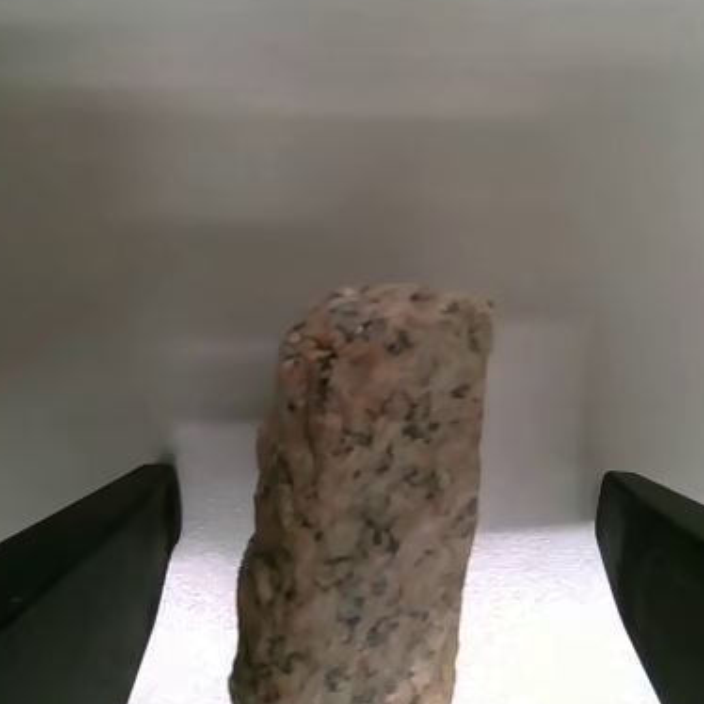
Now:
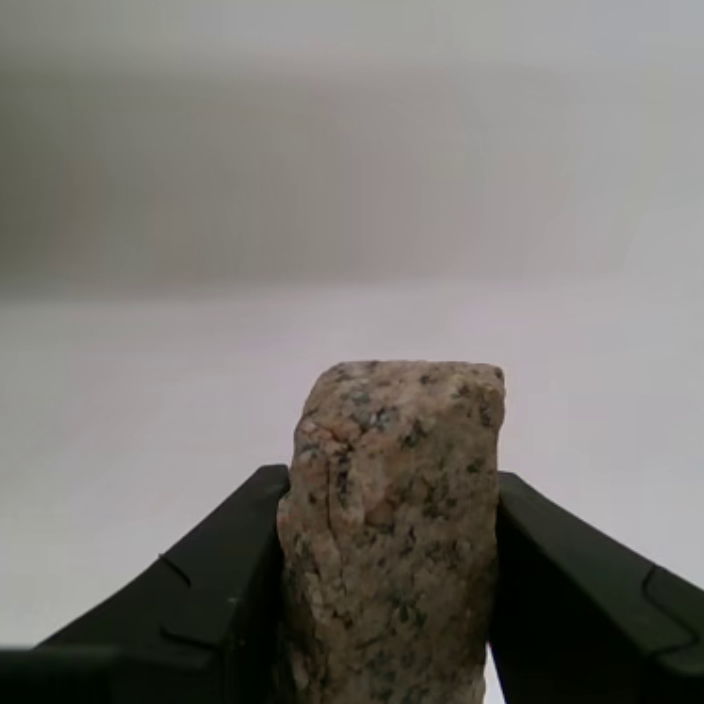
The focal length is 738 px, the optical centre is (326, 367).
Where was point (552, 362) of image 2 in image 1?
out of view
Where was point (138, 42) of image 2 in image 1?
out of view
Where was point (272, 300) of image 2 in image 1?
[439, 88]
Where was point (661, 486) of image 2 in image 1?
out of view
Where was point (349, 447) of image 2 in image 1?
moved
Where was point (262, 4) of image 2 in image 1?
out of view
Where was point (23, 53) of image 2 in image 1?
out of view
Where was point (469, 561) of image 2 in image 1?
on the gripper
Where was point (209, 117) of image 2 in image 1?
out of view
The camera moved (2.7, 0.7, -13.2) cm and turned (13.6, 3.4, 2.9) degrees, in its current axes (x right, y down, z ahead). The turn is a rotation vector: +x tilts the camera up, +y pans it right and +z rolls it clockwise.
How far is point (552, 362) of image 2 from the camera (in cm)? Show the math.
Match in image 1: out of view, so can't triangulate
Depth ≈ 26.3 cm
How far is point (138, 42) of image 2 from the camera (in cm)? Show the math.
Match in image 1: out of view, so can't triangulate
Depth ≈ 25.9 cm
